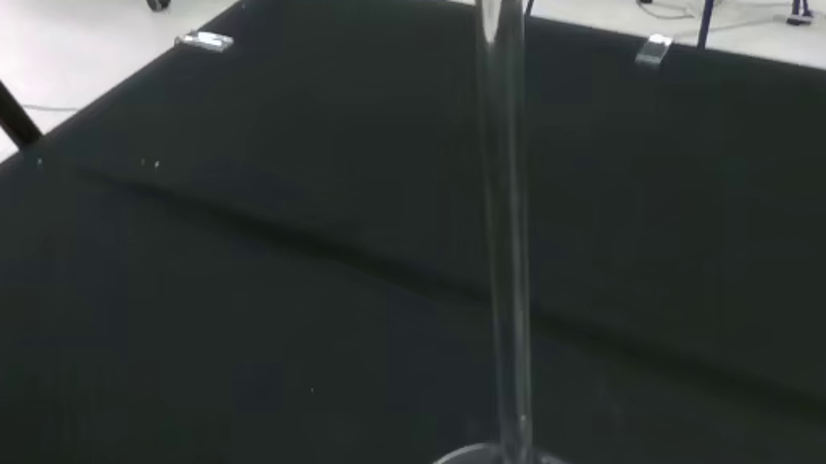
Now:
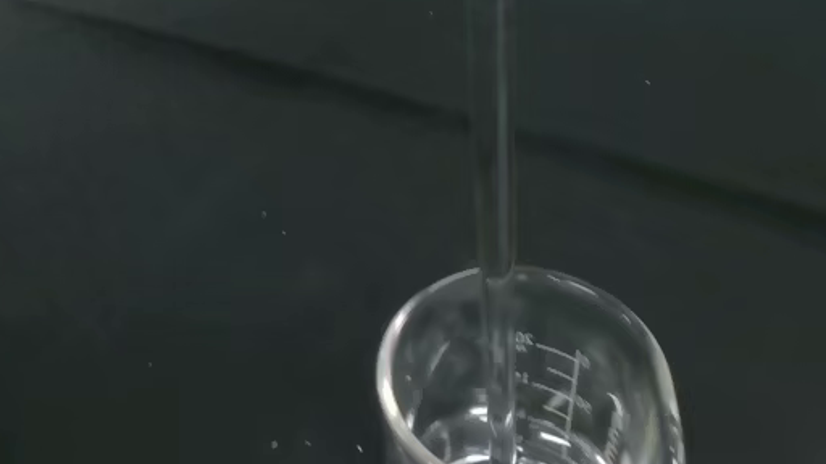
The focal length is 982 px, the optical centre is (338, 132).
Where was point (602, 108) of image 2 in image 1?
[582, 280]
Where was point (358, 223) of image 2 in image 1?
[376, 381]
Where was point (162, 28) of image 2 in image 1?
[205, 196]
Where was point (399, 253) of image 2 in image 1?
[410, 410]
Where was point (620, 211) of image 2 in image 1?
[596, 376]
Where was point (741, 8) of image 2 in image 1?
[702, 190]
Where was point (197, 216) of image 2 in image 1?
[239, 373]
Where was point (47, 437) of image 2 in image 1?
out of view
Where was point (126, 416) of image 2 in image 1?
out of view
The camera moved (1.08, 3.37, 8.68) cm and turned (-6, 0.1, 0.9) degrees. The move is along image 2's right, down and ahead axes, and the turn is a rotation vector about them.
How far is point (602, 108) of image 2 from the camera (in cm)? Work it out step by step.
Match in image 1: (582, 280)
Lens distortion: small
Corrected for the turn = (582, 280) rotated by (6, -0.1, -0.9) degrees = (579, 172)
Disparity in y = 172 - 108 = 64 px
Pixels from centre = 172 - 132 = 40 px
Depth = (focal length * move down - pixels from centre * move ahead) / disparity = (982 * 3.37 - 40 * 8.68) / 64 = (3309.34 - 347.2) / 64 = 2962.14 / 64 = 46.3 cm
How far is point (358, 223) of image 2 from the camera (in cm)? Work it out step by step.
Match in image 1: (376, 381)
Lens distortion: small
Corrected for the turn = (376, 381) rotated by (6, -0.1, -0.9) degrees = (377, 273)
Disparity in y = 273 - 223 = 50 px
Pixels from centre = 273 - 132 = 141 px
Depth = (focal length * move down - pixels from centre * move ahead) / disparity = (982 * 3.37 - 141 * 8.68) / 50 = (3309.34 - 1223.88) / 50 = 2085.46 / 50 = 41.7 cm
